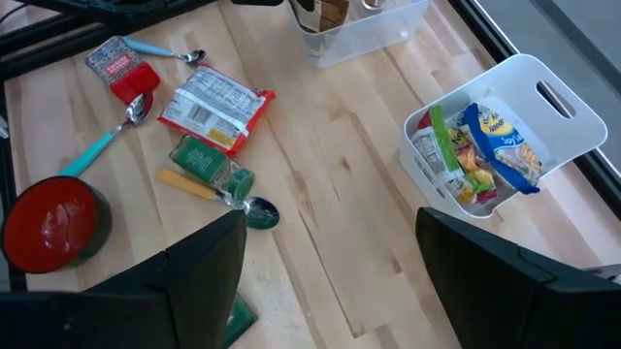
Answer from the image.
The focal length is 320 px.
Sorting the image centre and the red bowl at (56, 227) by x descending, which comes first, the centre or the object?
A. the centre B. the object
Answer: A
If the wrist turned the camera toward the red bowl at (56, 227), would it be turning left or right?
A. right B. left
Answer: B
